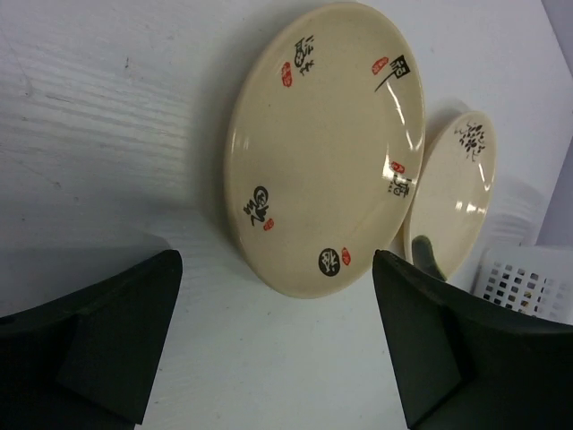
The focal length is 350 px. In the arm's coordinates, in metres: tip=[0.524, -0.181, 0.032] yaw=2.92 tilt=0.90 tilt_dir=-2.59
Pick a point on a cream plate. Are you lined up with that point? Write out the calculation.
Cream plate: pixel (322, 152)
Where the gripper would land if lowered straight down: (250, 246)
Gap right in the picture ≈ 0.053 m
Gap up in the picture ≈ 0.038 m
Picture right, in the arm's axes = (cos(yaw), sin(yaw)) = (cos(2.92), sin(2.92)) = (-0.976, 0.220)
Picture up, in the arm's axes = (-sin(yaw), cos(yaw)) = (-0.220, -0.976)
Move = gap right × picture right + gap up × picture up = 0.053 × (-0.976, 0.220) + 0.038 × (-0.220, -0.976) = (-0.060, -0.025) m
Goal = tip + move = (0.524, -0.181) + (-0.060, -0.025) = (0.464, -0.206) m
Length of the move = √((-0.060)² + (-0.025)²) = 0.065 m
Lined up (within 0.02 m)? 0.065 ≥ 0.02, so no
